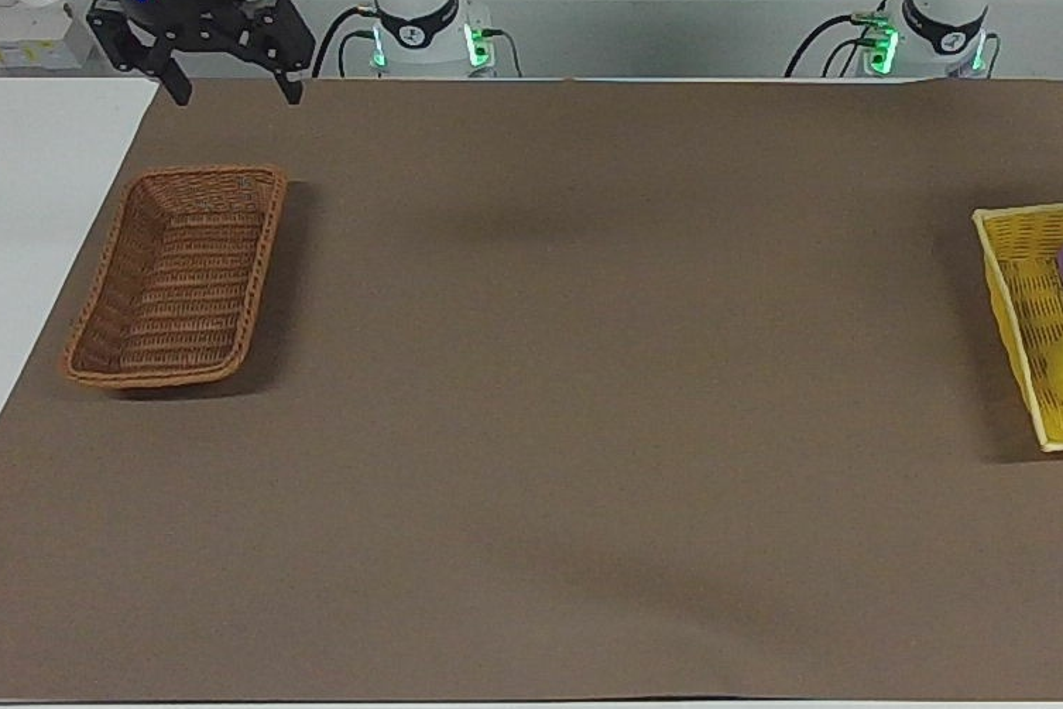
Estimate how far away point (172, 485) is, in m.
0.889
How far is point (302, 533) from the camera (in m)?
0.862
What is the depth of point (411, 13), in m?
1.267
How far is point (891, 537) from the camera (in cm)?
86.7
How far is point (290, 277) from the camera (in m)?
1.039
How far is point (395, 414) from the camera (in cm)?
94.1
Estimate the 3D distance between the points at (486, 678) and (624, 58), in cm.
150.7
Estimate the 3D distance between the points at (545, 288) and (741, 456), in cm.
30.7
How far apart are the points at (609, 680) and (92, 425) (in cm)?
61.2
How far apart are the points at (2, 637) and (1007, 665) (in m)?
0.928
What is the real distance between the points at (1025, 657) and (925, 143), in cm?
64.3
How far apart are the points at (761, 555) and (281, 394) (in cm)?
54.3
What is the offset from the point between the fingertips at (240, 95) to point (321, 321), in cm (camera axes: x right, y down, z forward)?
-4.8, 21.4, 29.0
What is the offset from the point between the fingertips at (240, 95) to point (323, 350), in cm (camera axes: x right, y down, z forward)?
-3.6, 24.5, 26.8
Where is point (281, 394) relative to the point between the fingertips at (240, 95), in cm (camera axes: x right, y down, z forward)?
-6.9, 28.9, 23.4
